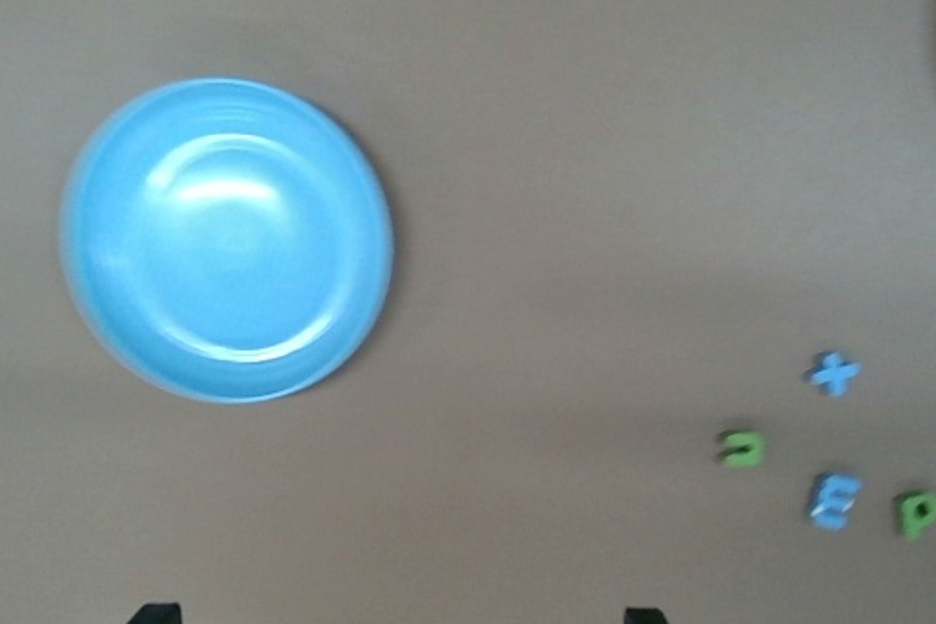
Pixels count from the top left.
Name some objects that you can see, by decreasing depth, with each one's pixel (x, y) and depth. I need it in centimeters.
1. green letter: [740, 447]; 51.5 cm
2. blue plus sign: [832, 372]; 49.9 cm
3. blue plate: [224, 239]; 47.8 cm

